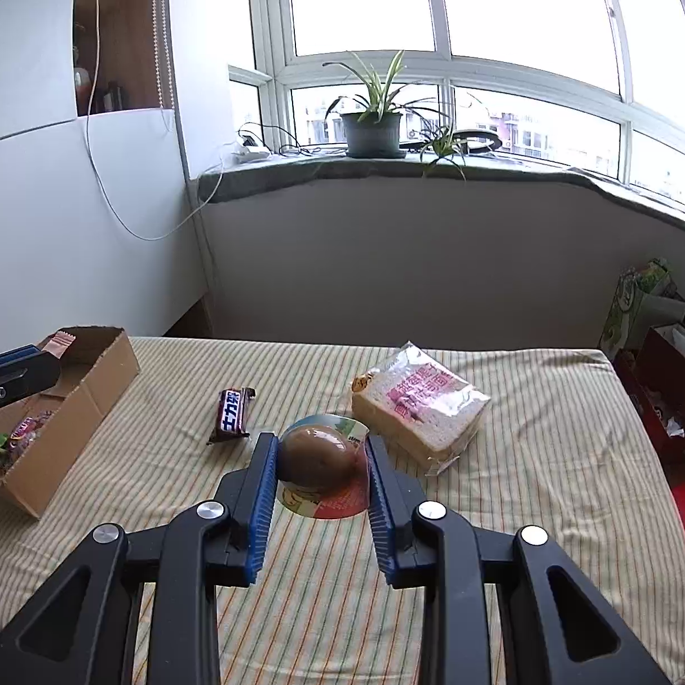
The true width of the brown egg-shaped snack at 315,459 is 2.5cm.
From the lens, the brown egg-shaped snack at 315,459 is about 10.1cm away.
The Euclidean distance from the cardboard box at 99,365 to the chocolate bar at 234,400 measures 16.4cm.
